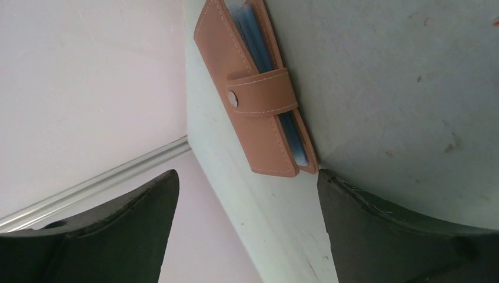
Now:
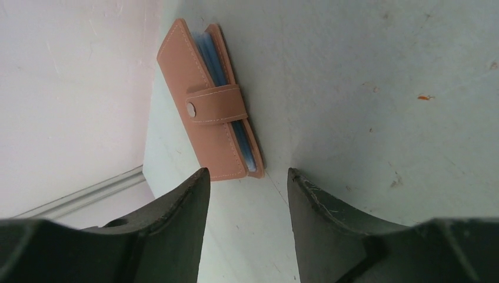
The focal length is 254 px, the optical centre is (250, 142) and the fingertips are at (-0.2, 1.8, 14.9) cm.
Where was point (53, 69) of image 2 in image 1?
[89, 41]
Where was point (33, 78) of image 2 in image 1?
[73, 51]
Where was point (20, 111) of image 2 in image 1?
[68, 85]
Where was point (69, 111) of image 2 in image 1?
[111, 83]
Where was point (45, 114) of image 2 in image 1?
[90, 87]
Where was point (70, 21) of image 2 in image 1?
out of view
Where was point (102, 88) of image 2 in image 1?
[138, 58]
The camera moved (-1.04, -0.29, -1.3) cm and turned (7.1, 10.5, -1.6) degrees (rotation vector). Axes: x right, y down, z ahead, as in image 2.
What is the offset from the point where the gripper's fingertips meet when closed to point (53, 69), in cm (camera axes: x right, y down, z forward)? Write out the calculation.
In image 1: (89, 41)
Lens distortion: small
With the camera's turn undone = (89, 41) rotated by (-7.1, -10.5, 1.6) degrees = (27, 59)
Shift in x = 27 - 53 = -26 px
Pixels from centre = 27 - 250 = -223 px
Depth = (focal length × move right - pixels from centre × move ahead) / shift = (254 × (-1.04) - (-223) × (-1.3)) / (-26) = (-264.16 - 289.9) / (-26) = -554.06 / (-26) = 21.3 cm
Right of the camera ≈ -16.8 cm
Down from the camera ≈ -6.2 cm
Offset = (right, down, depth) - fingertips = (-16.8, -6.2, 21.3) - (-0.2, 1.8, 14.9) = (-16.6, -8.0, 6.4) cm
Is that point where the fingertips would close? no
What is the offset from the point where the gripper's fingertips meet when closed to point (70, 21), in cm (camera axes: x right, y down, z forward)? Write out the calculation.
In image 1: out of view, so can't triangulate
Depth ≈ 19.4 cm
Right of the camera ≈ -14.0 cm
Down from the camera ≈ -9.4 cm
Offset = (right, down, depth) - fingertips = (-14.0, -9.4, 19.4) - (-0.2, 1.8, 14.9) = (-13.8, -11.2, 4.5) cm
Is that point where the fingertips would close? no
